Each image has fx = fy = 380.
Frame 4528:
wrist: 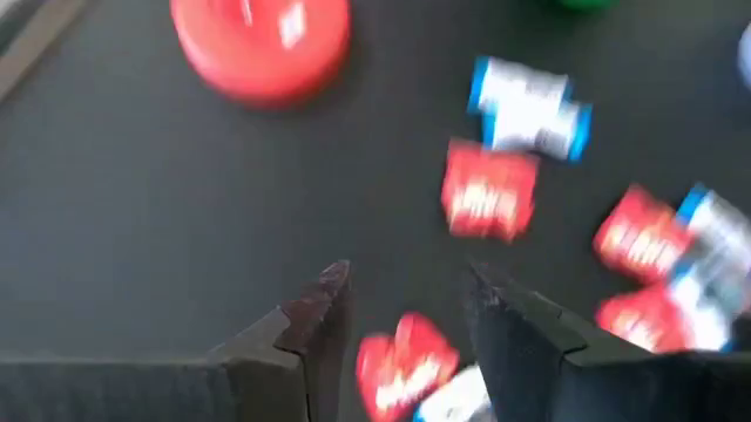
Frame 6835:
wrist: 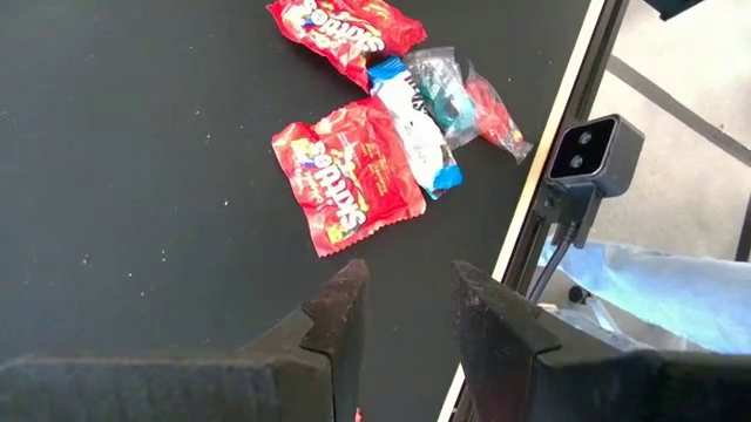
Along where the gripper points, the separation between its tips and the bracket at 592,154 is 143 millimeters.
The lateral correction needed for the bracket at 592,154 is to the right.
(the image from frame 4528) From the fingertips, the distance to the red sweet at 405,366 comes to 225 millimeters.
